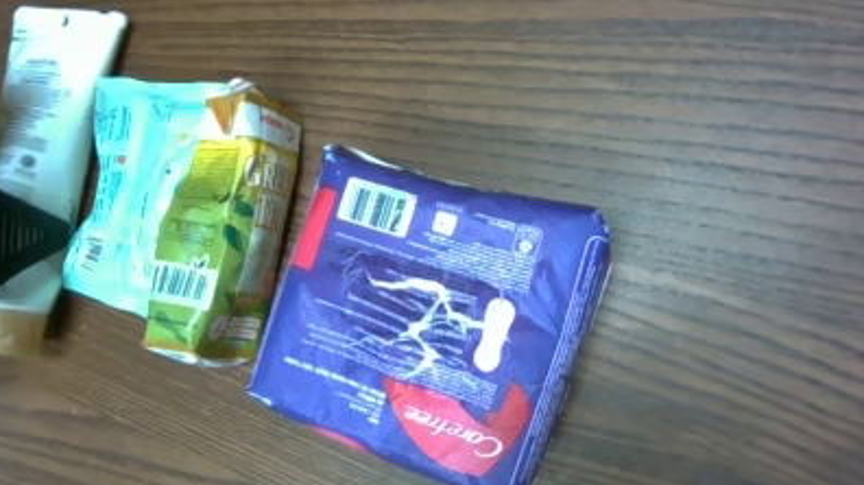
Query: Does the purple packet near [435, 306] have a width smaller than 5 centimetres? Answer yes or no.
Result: No.
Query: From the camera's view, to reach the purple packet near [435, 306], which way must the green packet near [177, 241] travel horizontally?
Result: Right.
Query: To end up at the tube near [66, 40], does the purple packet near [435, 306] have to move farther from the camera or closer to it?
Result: Farther.
